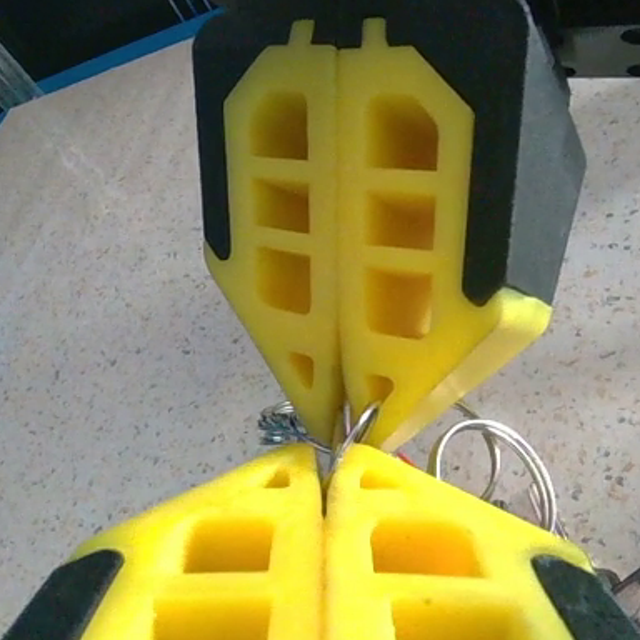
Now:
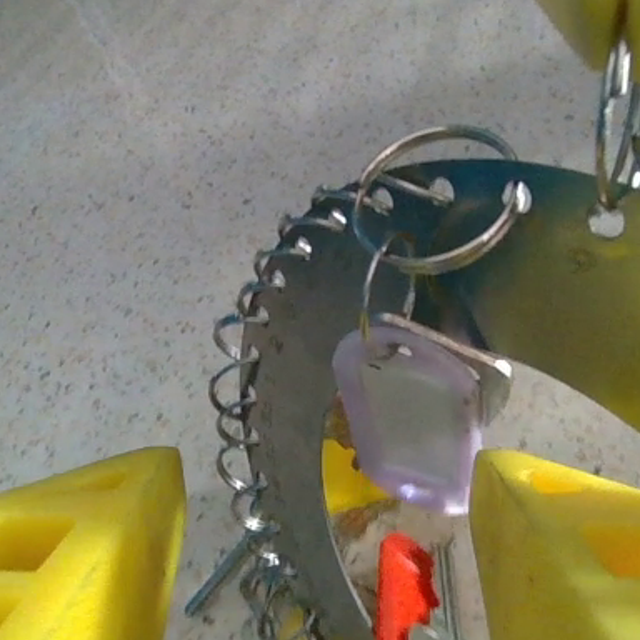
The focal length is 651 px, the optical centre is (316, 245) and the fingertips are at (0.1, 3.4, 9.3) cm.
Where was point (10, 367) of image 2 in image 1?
[67, 527]
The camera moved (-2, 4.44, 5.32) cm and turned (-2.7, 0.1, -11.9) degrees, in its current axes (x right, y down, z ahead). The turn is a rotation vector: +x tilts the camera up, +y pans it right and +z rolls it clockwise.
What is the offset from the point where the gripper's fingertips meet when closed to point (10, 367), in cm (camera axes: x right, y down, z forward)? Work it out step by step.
In image 1: (67, 527)
Lens distortion: small
With the camera's turn undone = (67, 527) rotated by (2.7, -0.1, 11.9) degrees = (21, 436)
Parallax in y = 436 - 367 = 69 px
Pixels from centre = 436 - 245 = 191 px
Depth = (focal length * move down - pixels from centre * move ahead) / parallax = (651 * 4.44 - 191 * 5.32) / 69 = (2890.44 - 1016.12) / 69 = 1874.32 / 69 = 27.2 cm
Right of the camera = (x - centre x) * depth / focal length = (10 - 316) * 27.2 / 651 = -12.8 cm
Down from the camera = (y - centre y) * depth / focal length = (367 - 245) * 27.2 / 651 = 5.1 cm
Offset = (right, down, depth) - fingertips = (-12.8, 5.1, 27.2) - (0.1, 3.4, 9.3) = (-12.9, 1.7, 17.9) cm
Between the fingers? no
